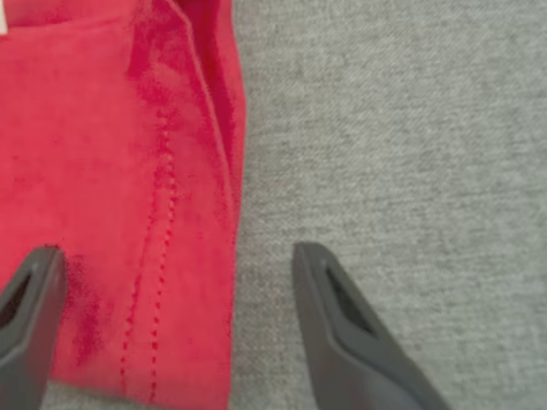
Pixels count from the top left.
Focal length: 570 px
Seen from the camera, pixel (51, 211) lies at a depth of 11.6 cm.
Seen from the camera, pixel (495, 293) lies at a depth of 10.9 cm.
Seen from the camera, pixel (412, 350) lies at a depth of 10.5 cm.
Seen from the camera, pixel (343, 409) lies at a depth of 8.3 cm.
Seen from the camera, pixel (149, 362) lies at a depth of 10.0 cm.
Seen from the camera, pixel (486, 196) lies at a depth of 11.9 cm.
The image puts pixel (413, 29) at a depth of 14.3 cm.
